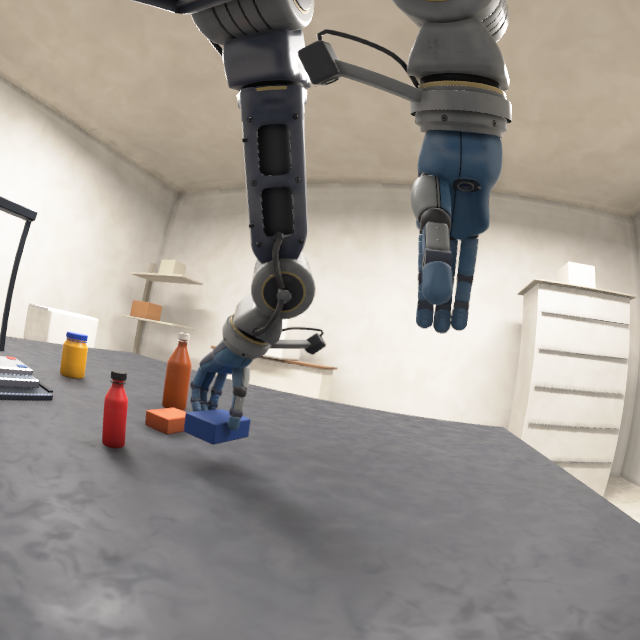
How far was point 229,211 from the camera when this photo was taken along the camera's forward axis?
4297 millimetres

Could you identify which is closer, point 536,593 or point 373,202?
point 536,593

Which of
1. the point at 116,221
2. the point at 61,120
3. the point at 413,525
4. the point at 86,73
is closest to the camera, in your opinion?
the point at 413,525

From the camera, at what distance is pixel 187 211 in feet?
14.976

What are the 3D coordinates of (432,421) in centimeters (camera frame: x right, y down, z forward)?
(42.1, 37.9, 113.4)

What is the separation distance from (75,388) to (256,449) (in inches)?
18.80

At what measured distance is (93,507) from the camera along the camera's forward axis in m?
0.223

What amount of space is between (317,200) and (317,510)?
12.961ft

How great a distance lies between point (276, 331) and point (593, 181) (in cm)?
383.2

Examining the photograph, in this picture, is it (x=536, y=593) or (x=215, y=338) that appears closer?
(x=536, y=593)

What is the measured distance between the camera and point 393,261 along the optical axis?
349.9 cm

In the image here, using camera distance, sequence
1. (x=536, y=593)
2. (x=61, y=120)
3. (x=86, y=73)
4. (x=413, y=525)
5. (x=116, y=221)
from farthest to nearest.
(x=116, y=221)
(x=61, y=120)
(x=86, y=73)
(x=413, y=525)
(x=536, y=593)

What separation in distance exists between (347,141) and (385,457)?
3.152 meters

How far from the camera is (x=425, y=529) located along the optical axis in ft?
1.023

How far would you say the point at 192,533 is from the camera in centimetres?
24.1

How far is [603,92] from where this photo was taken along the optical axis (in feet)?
4.382

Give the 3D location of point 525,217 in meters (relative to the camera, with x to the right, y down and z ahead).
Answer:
(2.345, -1.170, 3.096)

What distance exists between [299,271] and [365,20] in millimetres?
2257

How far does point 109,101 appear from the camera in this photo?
2362mm

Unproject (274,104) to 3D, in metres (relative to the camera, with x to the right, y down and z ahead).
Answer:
(-0.043, -0.202, 0.259)

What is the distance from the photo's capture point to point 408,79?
197.9 cm

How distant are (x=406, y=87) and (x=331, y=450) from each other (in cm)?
61.0
